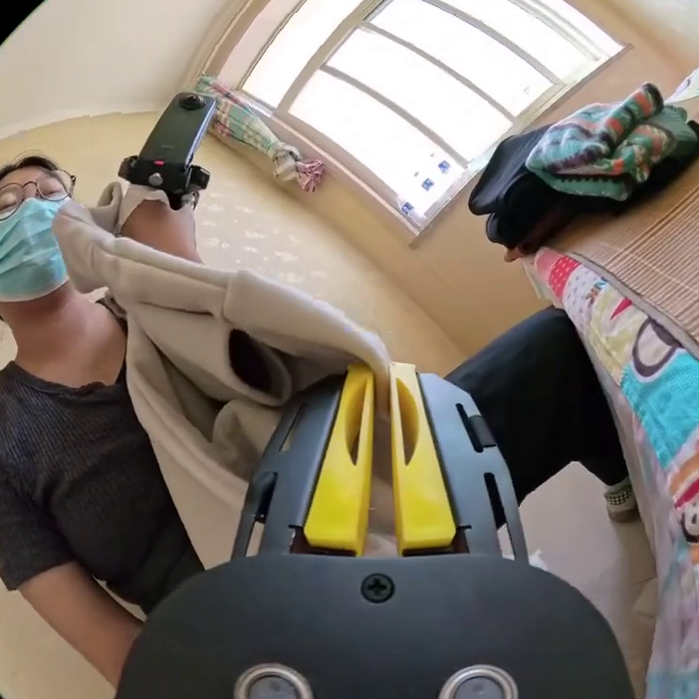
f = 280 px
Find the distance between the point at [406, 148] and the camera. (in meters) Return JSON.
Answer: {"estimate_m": 1.728}
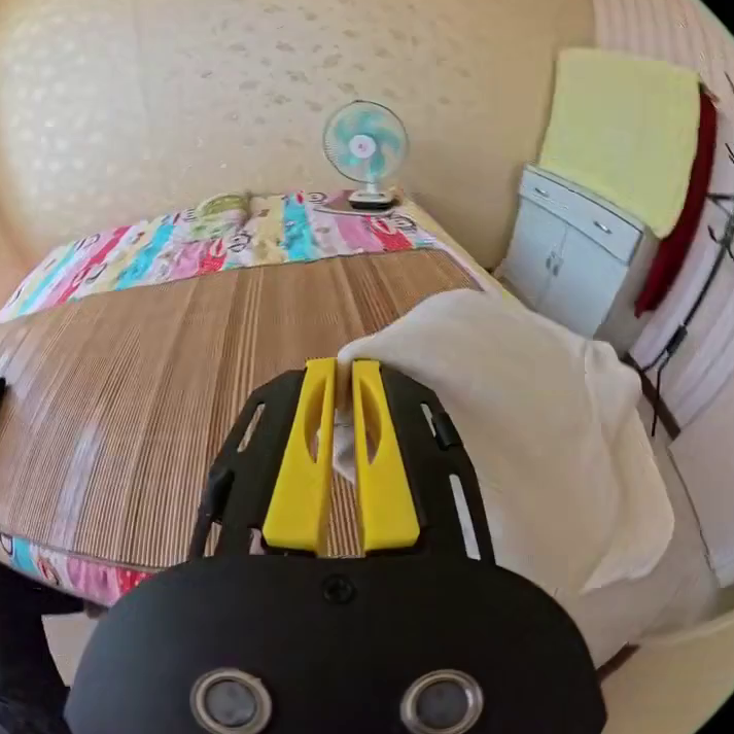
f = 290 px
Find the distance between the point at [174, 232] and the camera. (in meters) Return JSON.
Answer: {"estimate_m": 1.300}
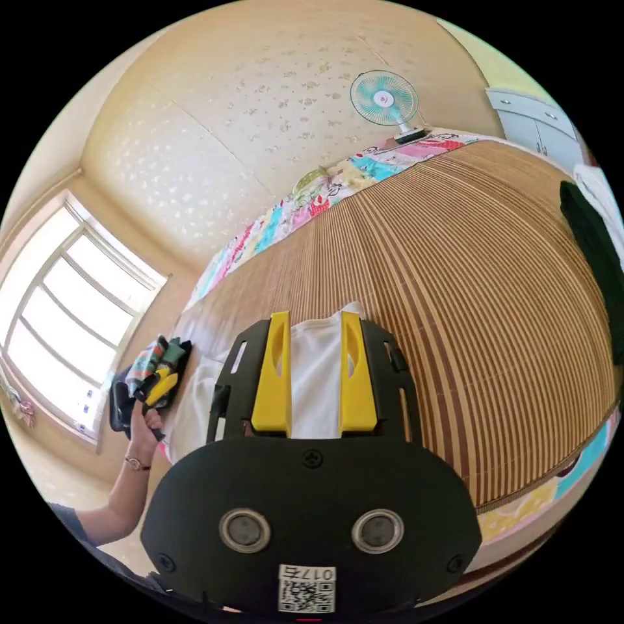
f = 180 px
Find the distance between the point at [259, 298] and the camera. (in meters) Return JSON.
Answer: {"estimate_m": 0.655}
